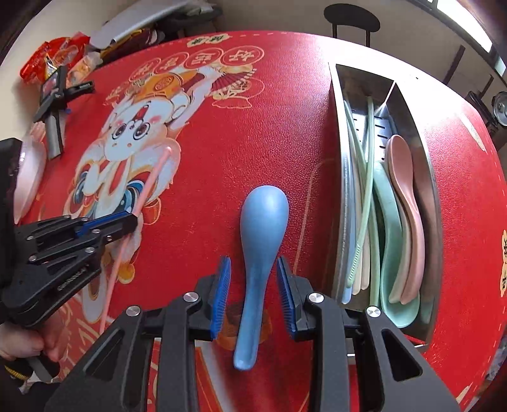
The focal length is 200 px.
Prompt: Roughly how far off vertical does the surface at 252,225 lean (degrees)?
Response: About 70°.

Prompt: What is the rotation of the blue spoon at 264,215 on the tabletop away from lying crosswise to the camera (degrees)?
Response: About 87°.

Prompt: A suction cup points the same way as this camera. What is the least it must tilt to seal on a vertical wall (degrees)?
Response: About 70°.

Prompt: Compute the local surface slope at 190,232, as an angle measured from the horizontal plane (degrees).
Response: About 0°.

